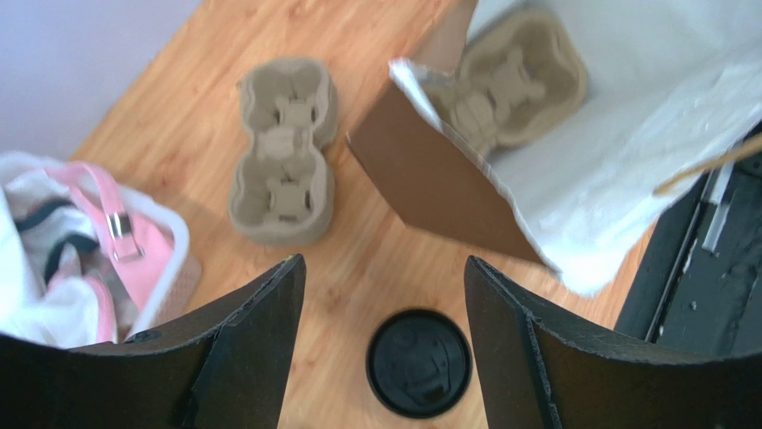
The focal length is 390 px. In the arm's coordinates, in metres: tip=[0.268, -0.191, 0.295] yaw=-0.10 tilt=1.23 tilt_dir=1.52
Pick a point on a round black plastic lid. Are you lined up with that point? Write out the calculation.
Round black plastic lid: pixel (419, 352)
Where the gripper would land if it went straight down: (413, 316)
Error right in the picture ≈ 0.005 m
Error up in the picture ≈ -0.029 m
Picture right, in the arm's axes = (cos(yaw), sin(yaw)) = (cos(-0.10), sin(-0.10)) = (0.995, -0.100)
Picture up, in the arm's axes = (-sin(yaw), cos(yaw)) = (0.100, 0.995)
Move = error right × picture right + error up × picture up = 0.005 × (0.995, -0.100) + (-0.029) × (0.100, 0.995) = (0.002, -0.029) m
Target = tip + move = (0.268, -0.191) + (0.002, -0.029) = (0.270, -0.220) m
Distance to move = √(0.002² + (-0.029)²) = 0.029 m
Lined up (within 0.02 m)? 0.029 ≥ 0.02, so no
